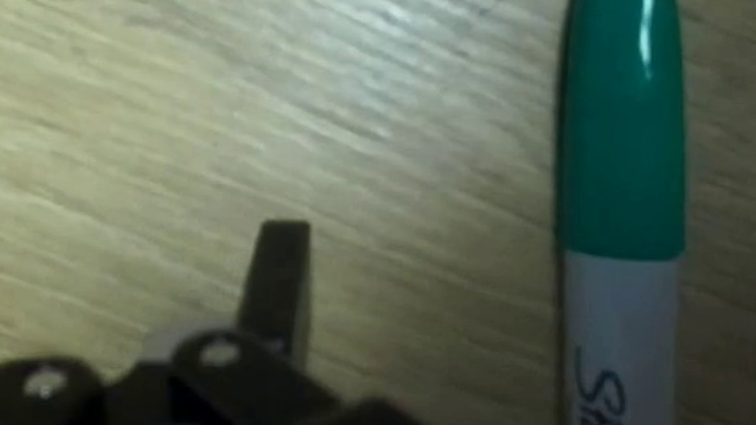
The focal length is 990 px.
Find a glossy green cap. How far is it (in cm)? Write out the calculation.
Position in the image: (622, 94)
Edges: (561, 104), (683, 104)
Size in the image = 683 - 561 = 122 px
True size ≈ 1.9 cm
Distance = focal length · true size / size in the image = 990 · 1.9 / 122 = 15.4 cm
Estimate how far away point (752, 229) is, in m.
0.177
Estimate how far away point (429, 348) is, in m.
0.179
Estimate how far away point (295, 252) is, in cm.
14.5
